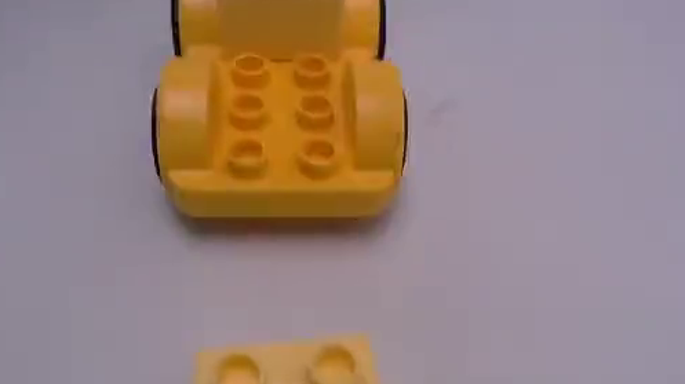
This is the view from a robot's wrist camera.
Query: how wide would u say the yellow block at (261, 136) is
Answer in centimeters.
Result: 5.6 centimeters, roughly.
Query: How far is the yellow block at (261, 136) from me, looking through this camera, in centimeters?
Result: It's 12.8 centimeters away.
